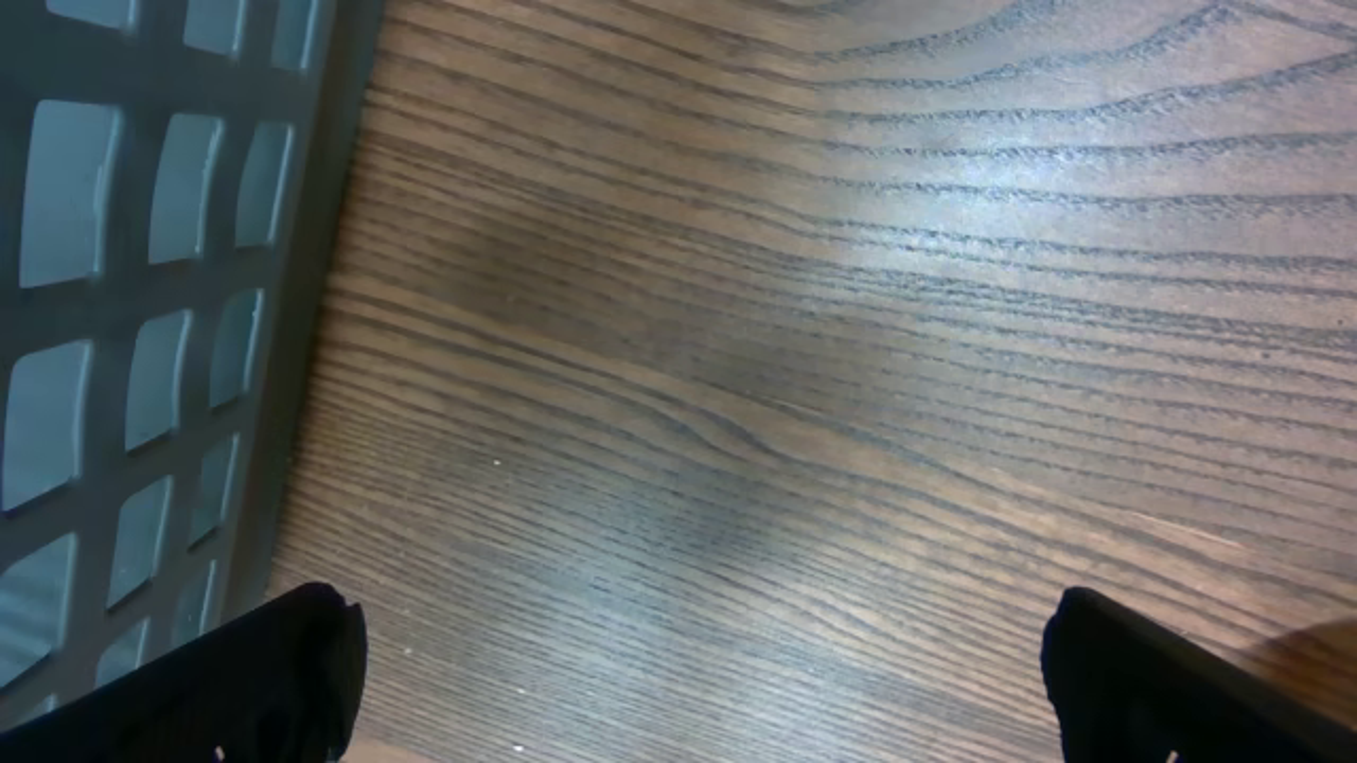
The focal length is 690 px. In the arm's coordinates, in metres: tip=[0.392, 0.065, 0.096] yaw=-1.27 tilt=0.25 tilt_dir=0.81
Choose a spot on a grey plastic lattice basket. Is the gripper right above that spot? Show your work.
Grey plastic lattice basket: at (181, 98)
Going straight down, the gripper lands at: (722, 416)
Offset right in the image: about -0.082 m
Offset up in the image: about 0.073 m
Image right, in the arm's axes = (cos(yaw), sin(yaw)) = (cos(-1.27), sin(-1.27)) = (0.296, -0.955)
Image up, in the arm's axes = (-sin(yaw), cos(yaw)) = (0.955, 0.296)
Move = offset right * image right + offset up * image up = -0.082 * (0.296, -0.955) + 0.073 * (0.955, 0.296) = (0.045, 0.100) m
New position = tip + move = (0.392, 0.065) + (0.045, 0.100) = (0.437, 0.165) m
Distance to move = sqrt(0.045^2 + 0.100^2) = 0.110 m
Lined up (within 0.02 m)? 0.110 >= 0.02, so no
